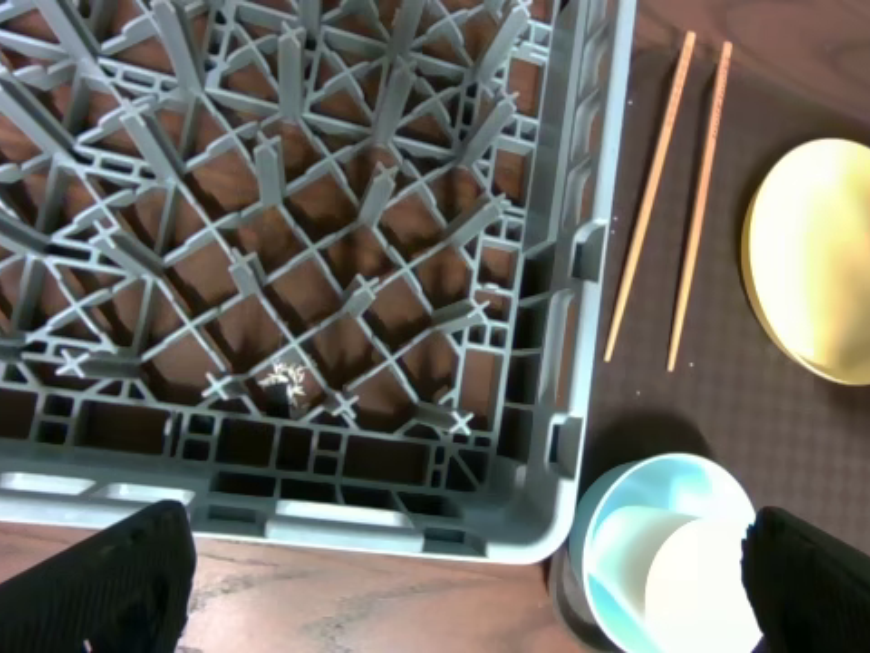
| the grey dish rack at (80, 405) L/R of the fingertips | Left |
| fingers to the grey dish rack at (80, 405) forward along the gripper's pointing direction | 17.4 cm |
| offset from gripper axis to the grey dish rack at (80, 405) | Left by 19.4 cm, then down by 9.1 cm |
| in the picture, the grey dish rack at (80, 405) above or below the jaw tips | Above |
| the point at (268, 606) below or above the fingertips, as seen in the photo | Below |
